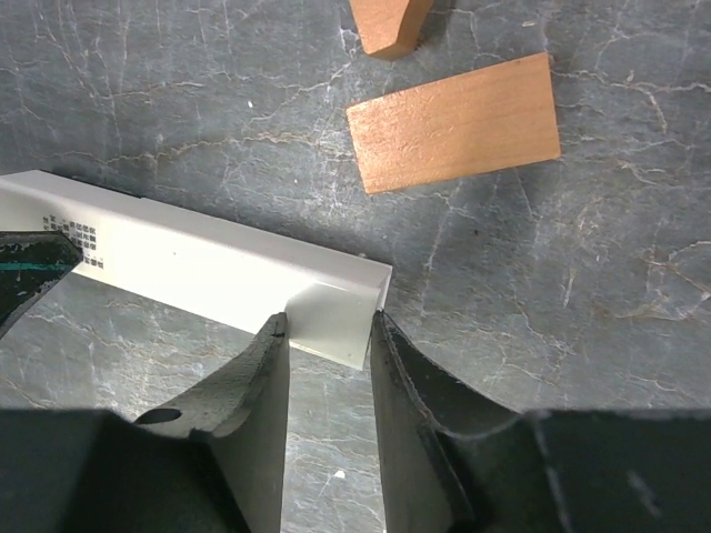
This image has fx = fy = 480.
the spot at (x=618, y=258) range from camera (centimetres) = 14.2
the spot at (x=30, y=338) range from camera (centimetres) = 23.3
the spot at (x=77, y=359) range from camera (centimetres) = 22.7
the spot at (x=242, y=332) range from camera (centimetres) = 19.1
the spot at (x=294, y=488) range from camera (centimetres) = 21.0
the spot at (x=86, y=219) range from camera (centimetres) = 16.1
